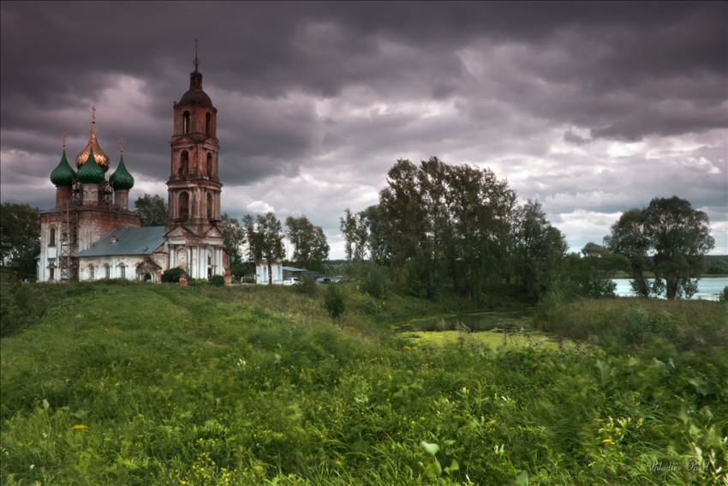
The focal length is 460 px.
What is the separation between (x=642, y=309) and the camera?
16.5 metres

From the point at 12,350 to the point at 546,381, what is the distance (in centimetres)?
900

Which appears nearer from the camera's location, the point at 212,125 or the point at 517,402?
the point at 517,402

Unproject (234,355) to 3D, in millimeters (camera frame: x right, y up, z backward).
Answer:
(-2425, -2097, -8547)

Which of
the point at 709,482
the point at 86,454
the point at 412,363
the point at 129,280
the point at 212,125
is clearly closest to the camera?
the point at 709,482

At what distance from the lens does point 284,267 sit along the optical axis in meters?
68.4

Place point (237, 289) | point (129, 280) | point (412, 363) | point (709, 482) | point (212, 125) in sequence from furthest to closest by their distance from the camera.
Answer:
1. point (212, 125)
2. point (129, 280)
3. point (237, 289)
4. point (412, 363)
5. point (709, 482)

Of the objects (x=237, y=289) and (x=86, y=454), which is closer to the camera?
(x=86, y=454)

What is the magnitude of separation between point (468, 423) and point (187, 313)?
14.4 meters

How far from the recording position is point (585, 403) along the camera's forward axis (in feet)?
13.5

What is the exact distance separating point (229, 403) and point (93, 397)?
2180 mm

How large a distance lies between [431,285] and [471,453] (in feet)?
114

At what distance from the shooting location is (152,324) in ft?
40.7

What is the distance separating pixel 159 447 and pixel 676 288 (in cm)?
2942

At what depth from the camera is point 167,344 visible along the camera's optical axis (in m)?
9.77

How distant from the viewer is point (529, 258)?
135 ft

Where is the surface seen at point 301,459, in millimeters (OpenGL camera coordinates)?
(-583, -1999, -4234)

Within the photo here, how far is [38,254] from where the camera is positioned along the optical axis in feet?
178

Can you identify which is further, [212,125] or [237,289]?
[212,125]

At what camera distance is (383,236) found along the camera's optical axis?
45.2 metres

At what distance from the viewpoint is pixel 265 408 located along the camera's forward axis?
5484mm

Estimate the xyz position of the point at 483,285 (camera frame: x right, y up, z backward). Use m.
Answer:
(10.67, -3.75, -40.84)

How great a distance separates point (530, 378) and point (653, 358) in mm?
1344
